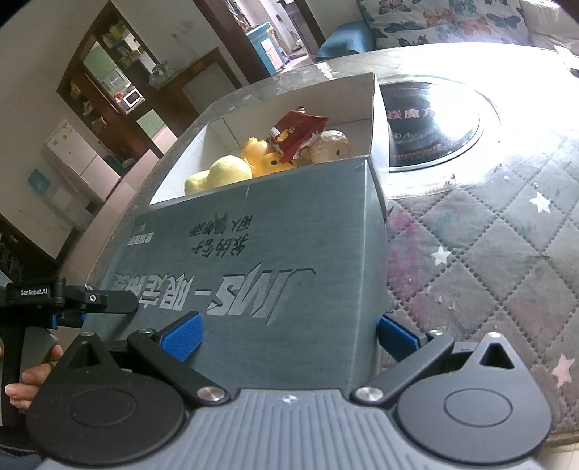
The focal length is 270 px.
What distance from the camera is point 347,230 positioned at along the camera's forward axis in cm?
13.0

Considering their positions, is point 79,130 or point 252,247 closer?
point 252,247

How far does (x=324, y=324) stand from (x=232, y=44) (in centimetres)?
266.9

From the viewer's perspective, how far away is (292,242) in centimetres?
14.2

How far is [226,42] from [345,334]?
2.67m

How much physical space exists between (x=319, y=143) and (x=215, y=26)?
2.46 m

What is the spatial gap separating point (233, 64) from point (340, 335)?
2.71 m

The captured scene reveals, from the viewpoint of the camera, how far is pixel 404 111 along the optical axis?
1.006 feet

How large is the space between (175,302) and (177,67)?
9.586ft

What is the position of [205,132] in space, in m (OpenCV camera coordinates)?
(-0.134, -0.188, 0.388)

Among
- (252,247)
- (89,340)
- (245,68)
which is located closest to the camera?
(89,340)

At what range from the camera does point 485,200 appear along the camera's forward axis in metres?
0.18

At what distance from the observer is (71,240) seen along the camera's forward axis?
10.333 feet

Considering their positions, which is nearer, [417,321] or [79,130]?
[417,321]

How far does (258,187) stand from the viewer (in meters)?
0.18

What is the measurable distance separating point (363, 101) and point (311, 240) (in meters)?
0.26

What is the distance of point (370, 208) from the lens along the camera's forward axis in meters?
0.14

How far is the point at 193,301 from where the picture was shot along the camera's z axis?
5.91 inches

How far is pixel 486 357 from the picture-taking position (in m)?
0.07

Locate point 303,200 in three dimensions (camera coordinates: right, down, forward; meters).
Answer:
(0.008, -0.029, 0.154)

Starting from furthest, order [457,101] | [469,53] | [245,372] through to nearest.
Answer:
[469,53]
[457,101]
[245,372]

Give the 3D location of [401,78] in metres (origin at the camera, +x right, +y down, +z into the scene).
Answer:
(0.192, -0.291, 0.361)

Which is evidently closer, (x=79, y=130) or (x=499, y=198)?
(x=499, y=198)
